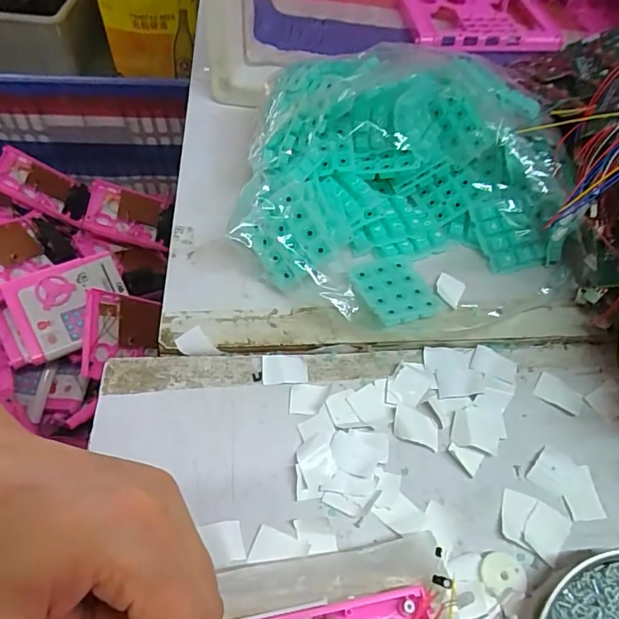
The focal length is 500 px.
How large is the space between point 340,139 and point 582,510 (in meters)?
0.291

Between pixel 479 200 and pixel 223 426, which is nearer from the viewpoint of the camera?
pixel 223 426

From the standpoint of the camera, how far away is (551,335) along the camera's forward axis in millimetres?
351

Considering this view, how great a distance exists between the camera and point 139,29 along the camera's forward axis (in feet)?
4.802

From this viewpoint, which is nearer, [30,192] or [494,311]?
[494,311]

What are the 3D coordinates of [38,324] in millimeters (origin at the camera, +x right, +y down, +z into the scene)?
(-394, 22, 721)

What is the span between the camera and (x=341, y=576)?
233 mm

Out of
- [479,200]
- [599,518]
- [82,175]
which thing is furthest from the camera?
[82,175]

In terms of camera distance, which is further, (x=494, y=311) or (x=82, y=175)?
(x=82, y=175)

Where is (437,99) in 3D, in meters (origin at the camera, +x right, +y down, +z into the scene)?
(0.103, -0.170, 0.400)

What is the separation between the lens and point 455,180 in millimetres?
399

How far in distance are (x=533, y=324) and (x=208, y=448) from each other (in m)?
0.237

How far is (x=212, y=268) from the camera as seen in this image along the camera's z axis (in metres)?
0.367

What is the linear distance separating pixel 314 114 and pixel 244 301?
14.7 cm

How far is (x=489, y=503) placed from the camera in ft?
0.937

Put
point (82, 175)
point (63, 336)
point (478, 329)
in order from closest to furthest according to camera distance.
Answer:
point (478, 329) < point (63, 336) < point (82, 175)

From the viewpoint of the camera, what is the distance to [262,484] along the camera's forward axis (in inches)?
11.20

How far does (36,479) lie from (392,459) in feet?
0.641

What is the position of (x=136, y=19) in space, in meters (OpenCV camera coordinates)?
(-0.498, -0.835, 1.426)

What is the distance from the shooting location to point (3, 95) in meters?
0.974

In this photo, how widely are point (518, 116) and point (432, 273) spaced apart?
133 millimetres

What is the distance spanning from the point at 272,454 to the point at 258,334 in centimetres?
8.0

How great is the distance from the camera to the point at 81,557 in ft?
0.495
